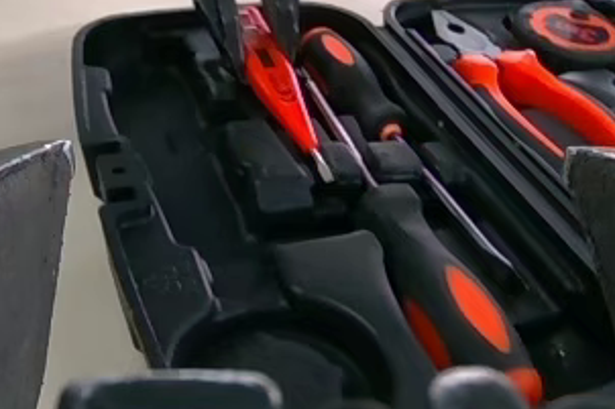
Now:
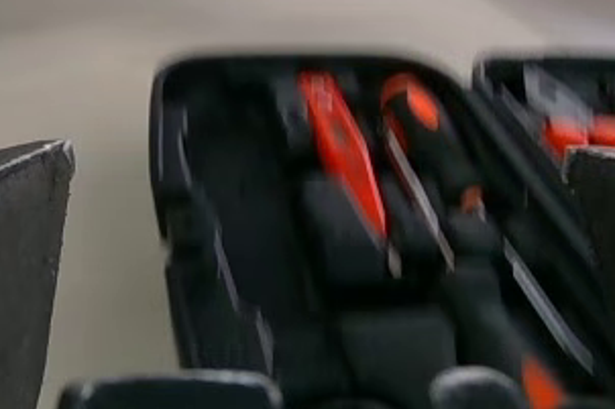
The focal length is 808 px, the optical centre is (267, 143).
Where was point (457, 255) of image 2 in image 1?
[379, 178]
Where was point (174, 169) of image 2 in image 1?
[100, 123]
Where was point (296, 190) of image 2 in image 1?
[221, 133]
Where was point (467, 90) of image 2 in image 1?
[379, 30]
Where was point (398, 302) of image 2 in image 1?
[326, 226]
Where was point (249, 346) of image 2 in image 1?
[188, 277]
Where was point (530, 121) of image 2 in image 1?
[441, 54]
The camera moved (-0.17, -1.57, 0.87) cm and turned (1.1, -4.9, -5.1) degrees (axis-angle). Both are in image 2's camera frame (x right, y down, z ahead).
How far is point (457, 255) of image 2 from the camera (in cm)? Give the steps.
Same point in image 1: (379, 178)
Lens distortion: small
With the camera's turn undone = (379, 178) rotated by (-1.1, 4.9, 5.1) degrees = (446, 207)
Shift in y = 207 - 255 = -48 px
Pixels from centre = 207 - 143 = 64 px
Depth = (focal length * move down - pixels from centre * move ahead) / shift = (808 * (-1.57) - 64 * 0.87) / (-48) = (-1268.56 - 55.68) / (-48) = -1324.24 / (-48) = 27.6 cm
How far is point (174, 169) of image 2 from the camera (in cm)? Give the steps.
Same point in image 1: (100, 123)
Lens distortion: small
With the camera's turn undone = (100, 123) rotated by (-1.1, 4.9, 5.1) degrees = (173, 127)
Shift in y = 127 - 169 = -42 px
Pixels from centre = 127 - 143 = -16 px
Depth = (focal length * move down - pixels from centre * move ahead) / shift = (808 * (-1.57) - (-16) * 0.87) / (-42) = (-1268.56 - (-13.92)) / (-42) = -1254.64 / (-42) = 29.9 cm
